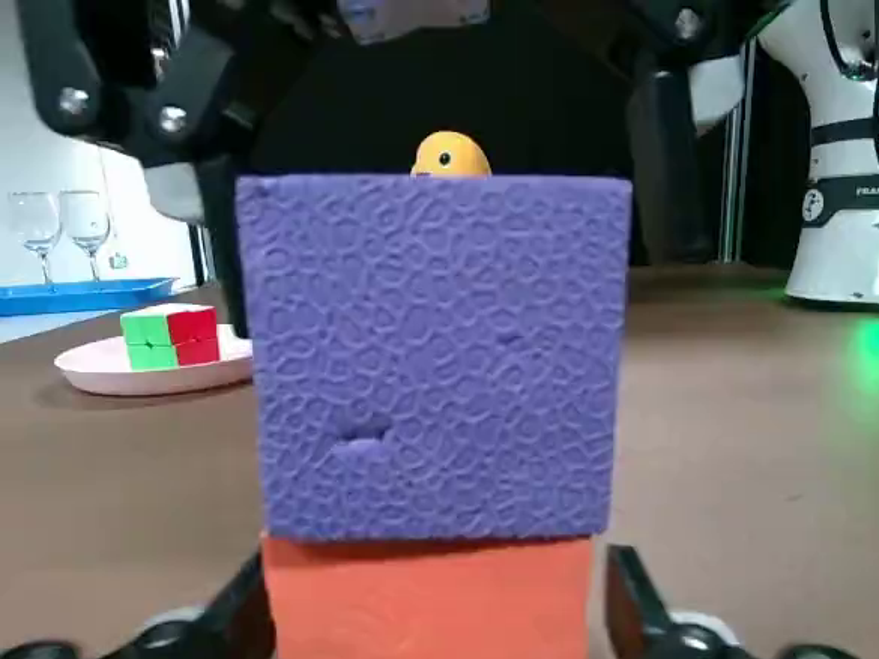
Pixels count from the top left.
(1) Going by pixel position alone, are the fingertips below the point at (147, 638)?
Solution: no
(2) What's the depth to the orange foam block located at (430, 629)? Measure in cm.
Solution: approximately 10.8 centimeters
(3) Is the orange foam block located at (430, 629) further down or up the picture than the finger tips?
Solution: down
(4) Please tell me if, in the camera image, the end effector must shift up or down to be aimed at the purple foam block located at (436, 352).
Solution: up
